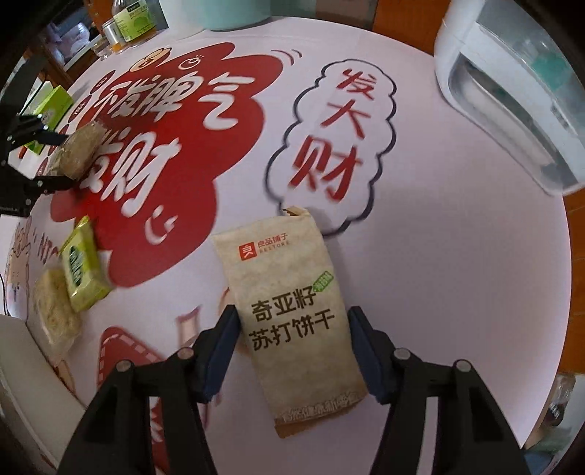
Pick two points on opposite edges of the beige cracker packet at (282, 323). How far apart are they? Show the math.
Real size ≈ 5.1 cm
Opposite edges: (244, 336), (343, 303)
Size in the image = √((343 - 244)² + (336 - 303)²) = 104 px
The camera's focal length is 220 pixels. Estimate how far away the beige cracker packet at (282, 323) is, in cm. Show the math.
Depth = focal length · real size / size in the image = 220 · 5.1 / 104 = 10.8 cm
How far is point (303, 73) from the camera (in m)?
0.17
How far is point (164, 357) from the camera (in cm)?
11.7
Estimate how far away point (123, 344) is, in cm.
11.7
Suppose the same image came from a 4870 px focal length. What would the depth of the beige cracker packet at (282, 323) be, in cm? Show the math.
Depth = focal length · real size / size in the image = 4870 · 5.1 / 104 = 238.8 cm
